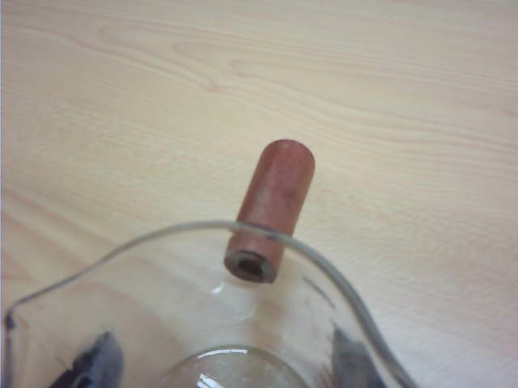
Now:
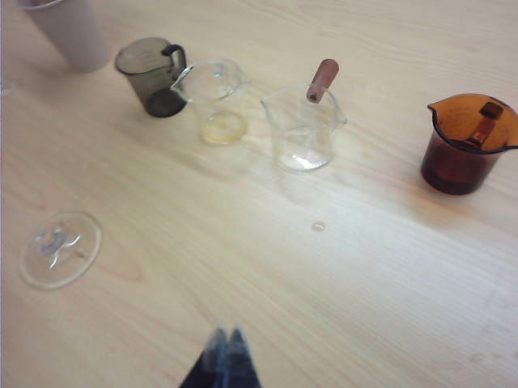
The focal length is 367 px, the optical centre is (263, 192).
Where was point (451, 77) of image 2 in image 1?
[505, 171]
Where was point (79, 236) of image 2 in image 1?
out of view
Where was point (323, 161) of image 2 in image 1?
out of view
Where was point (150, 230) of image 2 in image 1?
out of view
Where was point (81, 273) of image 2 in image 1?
out of view
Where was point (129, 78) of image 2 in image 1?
out of view
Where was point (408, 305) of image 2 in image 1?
out of view
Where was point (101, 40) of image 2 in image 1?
out of view
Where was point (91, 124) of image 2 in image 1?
out of view
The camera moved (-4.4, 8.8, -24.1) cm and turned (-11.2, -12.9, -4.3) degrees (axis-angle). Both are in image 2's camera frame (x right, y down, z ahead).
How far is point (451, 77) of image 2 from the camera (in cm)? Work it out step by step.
In image 1: (505, 171)
Lens distortion: small
Without the rotation = (505, 171) rotated by (11.2, 12.9, 4.3) degrees = (662, 111)
Parallax in x = 662 − 451 = 211 px
Pixels from centre = 662 − 263 = 399 px
Depth = (focal length × move right − pixels from centre × move ahead) / parallax = (367 × (-4.4) − 399 × (-24.1)) / 211 = (-1614.8 − (-9615.9)) / 211 = 8001.1 / 211 = 37.9 cm
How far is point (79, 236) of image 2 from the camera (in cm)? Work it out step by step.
In image 1: out of view, so can't triangulate
Depth ≈ 33.2 cm
